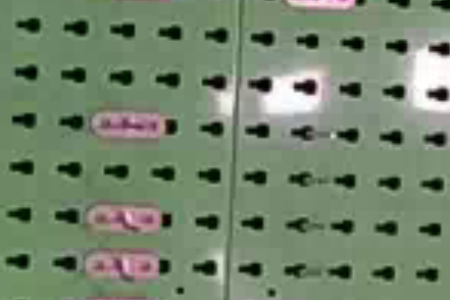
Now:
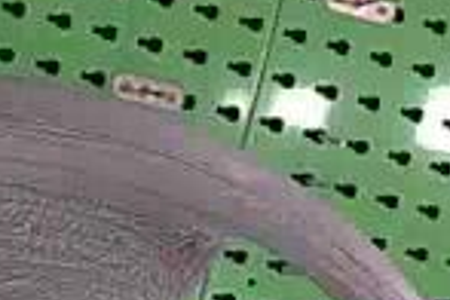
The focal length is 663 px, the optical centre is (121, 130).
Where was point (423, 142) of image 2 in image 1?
[412, 117]
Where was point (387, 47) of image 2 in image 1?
[356, 31]
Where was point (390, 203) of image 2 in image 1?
[393, 185]
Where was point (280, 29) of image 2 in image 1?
[246, 35]
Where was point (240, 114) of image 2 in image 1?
[224, 128]
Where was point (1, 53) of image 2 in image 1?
out of view
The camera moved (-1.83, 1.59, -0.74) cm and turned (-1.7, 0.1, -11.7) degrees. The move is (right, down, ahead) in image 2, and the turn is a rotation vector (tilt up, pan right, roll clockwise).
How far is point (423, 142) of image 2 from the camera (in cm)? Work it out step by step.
Match in image 1: (412, 117)
Lens distortion: small
Without the rotation = (412, 117) rotated by (1.7, -0.1, 11.7) degrees = (409, 157)
Disparity in y = 157 - 142 = 15 px
Pixels from centre = 157 - 130 = 27 px
Depth = (focal length * move down - pixels from centre * move ahead) / disparity = (663 * 1.59 - 27 * (-0.74)) / 15 = (1054.17 - (-19.98)) / 15 = 1074.15 / 15 = 71.6 cm
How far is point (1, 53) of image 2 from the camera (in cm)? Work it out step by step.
Match in image 1: out of view, so can't triangulate
Estimated depth: about 71.0 cm
